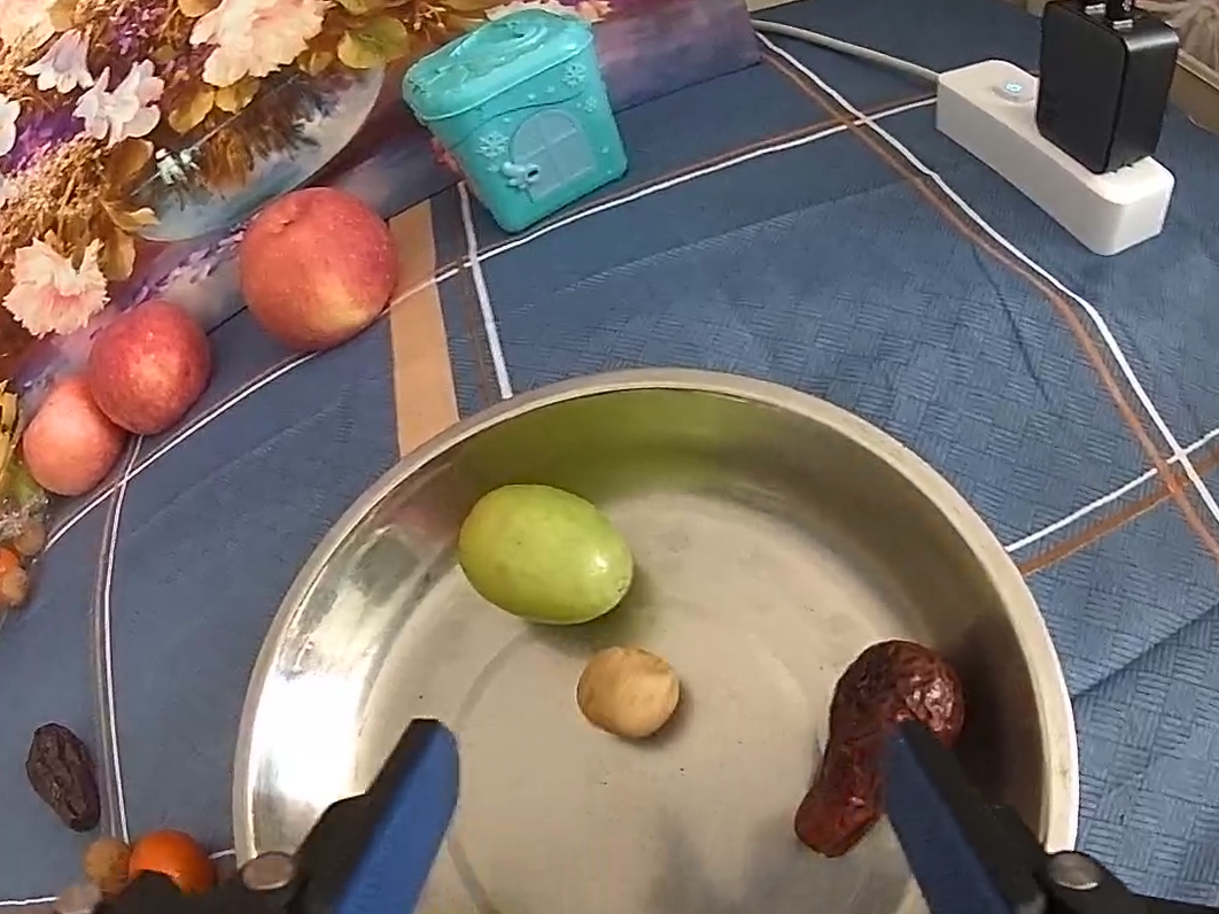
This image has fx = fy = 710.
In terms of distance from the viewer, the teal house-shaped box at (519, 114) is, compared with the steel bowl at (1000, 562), farther.
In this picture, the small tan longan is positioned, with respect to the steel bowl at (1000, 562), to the left.
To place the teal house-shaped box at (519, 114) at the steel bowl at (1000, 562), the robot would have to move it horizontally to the right in the image.
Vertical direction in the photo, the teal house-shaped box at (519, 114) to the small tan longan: down.
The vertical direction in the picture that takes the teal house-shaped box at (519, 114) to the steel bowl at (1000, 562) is down.
